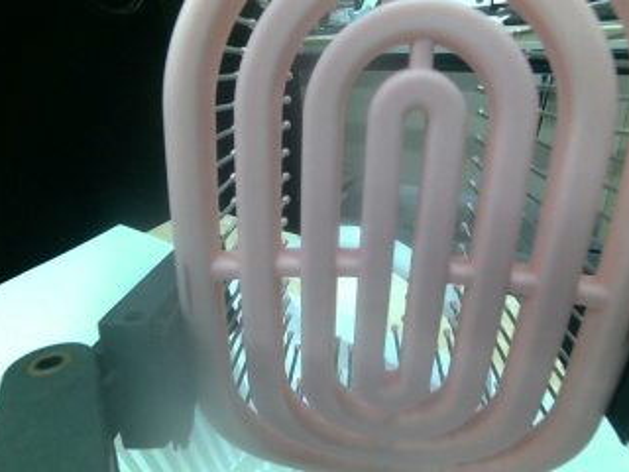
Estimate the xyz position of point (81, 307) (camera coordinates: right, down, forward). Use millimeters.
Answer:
(-193, 60, 368)

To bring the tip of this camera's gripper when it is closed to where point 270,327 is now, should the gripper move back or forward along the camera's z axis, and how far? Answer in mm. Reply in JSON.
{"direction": "back", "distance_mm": 39}

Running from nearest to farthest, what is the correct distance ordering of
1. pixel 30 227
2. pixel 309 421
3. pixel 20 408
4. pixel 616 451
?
pixel 20 408 → pixel 309 421 → pixel 616 451 → pixel 30 227

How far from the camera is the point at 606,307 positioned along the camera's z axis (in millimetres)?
65

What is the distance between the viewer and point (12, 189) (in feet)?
3.72

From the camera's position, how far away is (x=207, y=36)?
67 millimetres

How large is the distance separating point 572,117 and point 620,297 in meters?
0.03

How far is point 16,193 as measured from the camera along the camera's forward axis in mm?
1141

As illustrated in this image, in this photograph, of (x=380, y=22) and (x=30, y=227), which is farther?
(x=30, y=227)

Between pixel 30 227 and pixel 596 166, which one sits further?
pixel 30 227

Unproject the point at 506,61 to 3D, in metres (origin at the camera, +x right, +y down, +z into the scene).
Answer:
(0.027, -0.025, 0.059)

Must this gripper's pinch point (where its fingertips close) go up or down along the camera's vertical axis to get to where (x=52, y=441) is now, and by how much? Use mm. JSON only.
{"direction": "down", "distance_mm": 17}

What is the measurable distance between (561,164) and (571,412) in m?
0.04

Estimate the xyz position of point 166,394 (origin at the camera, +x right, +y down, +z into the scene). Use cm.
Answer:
(-2.4, 2.6, 7.1)

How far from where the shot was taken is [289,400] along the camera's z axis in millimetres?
76

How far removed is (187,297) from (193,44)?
0.04 metres

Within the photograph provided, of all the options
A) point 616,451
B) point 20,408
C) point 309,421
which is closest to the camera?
point 20,408

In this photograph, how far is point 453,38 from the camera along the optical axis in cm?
6.0

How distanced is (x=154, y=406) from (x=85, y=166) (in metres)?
1.36

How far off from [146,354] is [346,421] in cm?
3.5

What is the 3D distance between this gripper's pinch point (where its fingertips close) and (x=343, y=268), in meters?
0.05

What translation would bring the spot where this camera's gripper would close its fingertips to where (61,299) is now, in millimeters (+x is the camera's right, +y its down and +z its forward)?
(-234, 49, 271)

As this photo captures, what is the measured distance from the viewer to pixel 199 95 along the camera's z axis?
0.07 meters

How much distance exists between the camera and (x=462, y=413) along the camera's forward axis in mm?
72

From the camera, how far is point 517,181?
61mm

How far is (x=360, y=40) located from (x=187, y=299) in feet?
0.17
